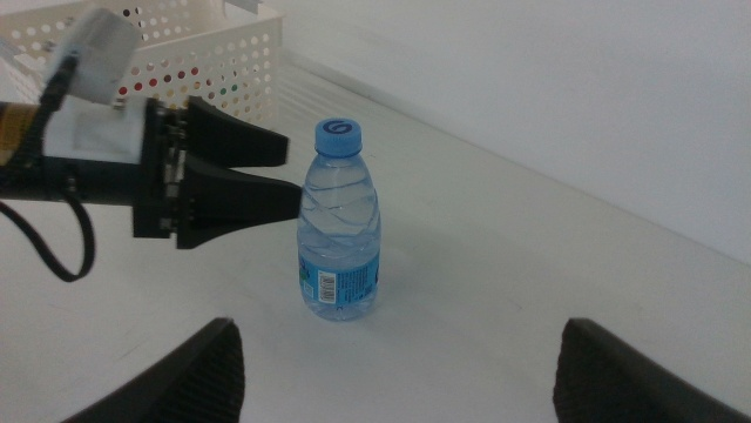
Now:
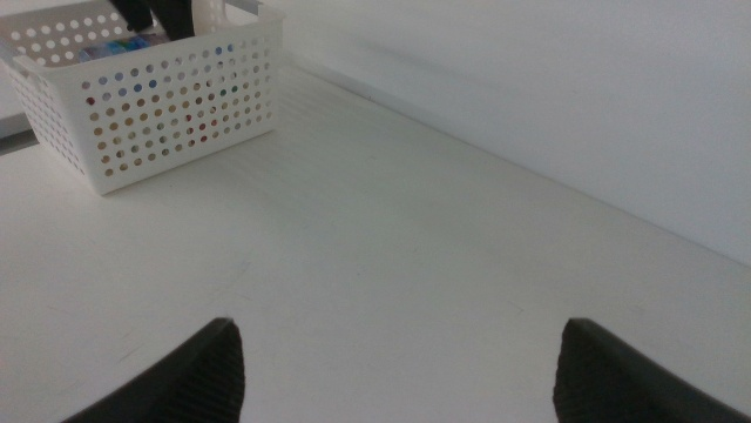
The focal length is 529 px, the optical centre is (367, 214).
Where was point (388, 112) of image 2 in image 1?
[388, 111]
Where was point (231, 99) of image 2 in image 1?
[231, 98]
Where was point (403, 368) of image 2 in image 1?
[403, 366]
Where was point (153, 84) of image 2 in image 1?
[153, 82]
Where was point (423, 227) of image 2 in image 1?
[423, 226]
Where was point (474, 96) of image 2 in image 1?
[474, 95]
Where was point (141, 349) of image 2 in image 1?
[142, 347]
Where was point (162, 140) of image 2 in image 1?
hidden
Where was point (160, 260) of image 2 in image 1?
[160, 258]
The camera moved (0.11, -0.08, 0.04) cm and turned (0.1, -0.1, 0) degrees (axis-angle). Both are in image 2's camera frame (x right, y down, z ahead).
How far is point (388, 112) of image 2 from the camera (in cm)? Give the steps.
Match in image 1: (388, 111)
Lens distortion: small
Corrected for the turn = (388, 111) rotated by (-0.1, 0.1, 0) degrees = (389, 112)
Parallax in x = 389 − 388 = 1 px, too small to triangulate
Depth ≈ 75.9 cm
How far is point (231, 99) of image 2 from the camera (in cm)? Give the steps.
Match in image 1: (231, 98)
Lens distortion: small
Corrected for the turn = (231, 98) rotated by (-0.1, 0.1, 0) degrees = (232, 99)
Parallax in x = 232 − 231 = 1 px, too small to triangulate
Depth ≈ 60.8 cm
